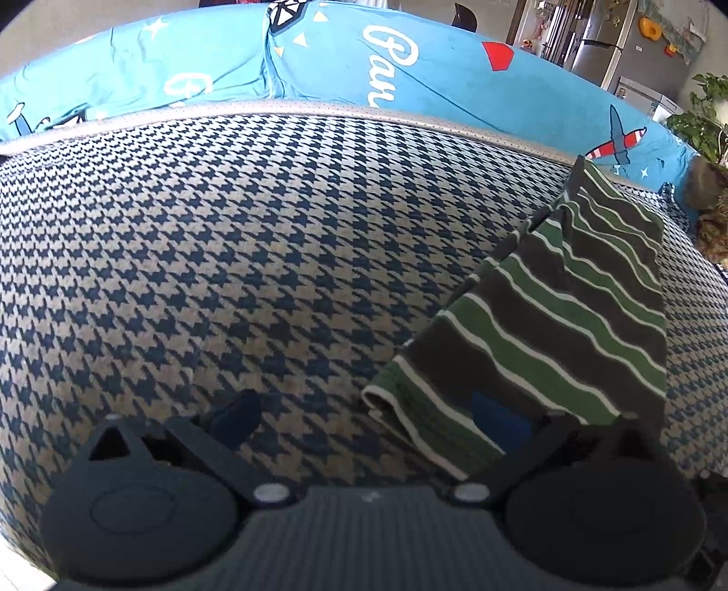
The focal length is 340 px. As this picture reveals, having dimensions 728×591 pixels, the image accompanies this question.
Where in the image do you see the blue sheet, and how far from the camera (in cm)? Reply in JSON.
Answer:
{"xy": [346, 68], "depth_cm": 39.0}

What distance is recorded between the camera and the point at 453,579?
0.04 meters

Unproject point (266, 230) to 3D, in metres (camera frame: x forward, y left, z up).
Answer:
(0.249, 0.081, 0.065)

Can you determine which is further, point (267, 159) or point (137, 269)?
point (267, 159)

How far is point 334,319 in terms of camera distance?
207 mm

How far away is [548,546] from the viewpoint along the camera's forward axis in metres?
0.04

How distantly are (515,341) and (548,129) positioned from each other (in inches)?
18.83

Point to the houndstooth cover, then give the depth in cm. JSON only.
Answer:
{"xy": [228, 254], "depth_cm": 22.9}

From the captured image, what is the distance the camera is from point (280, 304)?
207mm

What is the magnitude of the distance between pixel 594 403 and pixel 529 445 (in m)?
0.15

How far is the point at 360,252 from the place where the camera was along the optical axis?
0.826ft

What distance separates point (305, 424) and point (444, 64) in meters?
0.51

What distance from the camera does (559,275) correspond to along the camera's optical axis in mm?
262

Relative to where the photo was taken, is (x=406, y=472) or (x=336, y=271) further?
(x=336, y=271)

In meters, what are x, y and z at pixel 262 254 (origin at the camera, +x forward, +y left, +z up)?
(0.233, 0.078, 0.042)

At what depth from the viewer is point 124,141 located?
31.8 cm

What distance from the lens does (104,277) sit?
0.20m

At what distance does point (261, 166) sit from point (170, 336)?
0.20 meters

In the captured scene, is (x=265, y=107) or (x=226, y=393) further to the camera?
(x=265, y=107)
